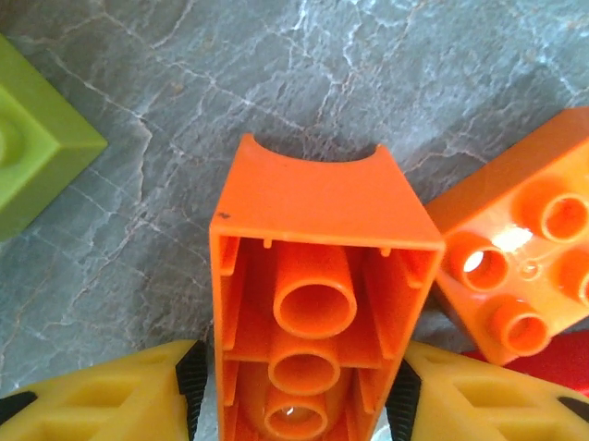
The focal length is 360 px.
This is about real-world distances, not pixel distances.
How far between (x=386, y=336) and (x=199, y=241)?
0.155 ft

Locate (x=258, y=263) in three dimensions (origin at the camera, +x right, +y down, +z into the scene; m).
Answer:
(-0.007, 0.009, 0.074)

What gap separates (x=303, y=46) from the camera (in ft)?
0.25

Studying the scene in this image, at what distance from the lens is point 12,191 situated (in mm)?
63

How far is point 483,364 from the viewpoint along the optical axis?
0.244 ft

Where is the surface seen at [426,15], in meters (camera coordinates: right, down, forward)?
(0.028, -0.043, 0.077)

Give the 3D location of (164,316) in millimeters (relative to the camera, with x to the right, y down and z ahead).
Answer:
(-33, 24, 90)

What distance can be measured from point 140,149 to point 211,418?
7.2 cm

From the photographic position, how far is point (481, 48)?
79 millimetres

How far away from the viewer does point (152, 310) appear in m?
0.09

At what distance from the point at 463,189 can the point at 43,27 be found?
9.6 cm

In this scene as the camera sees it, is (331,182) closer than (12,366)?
Yes

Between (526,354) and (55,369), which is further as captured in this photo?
(55,369)

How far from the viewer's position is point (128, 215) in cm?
8.4

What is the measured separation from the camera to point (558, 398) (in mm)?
62

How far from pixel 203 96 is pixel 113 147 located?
2.4cm

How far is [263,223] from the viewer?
0.05 meters

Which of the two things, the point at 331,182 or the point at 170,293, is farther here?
the point at 170,293

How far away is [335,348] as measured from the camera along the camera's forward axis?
6.6 cm

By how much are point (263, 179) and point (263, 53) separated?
0.03m

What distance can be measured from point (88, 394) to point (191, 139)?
0.06 meters
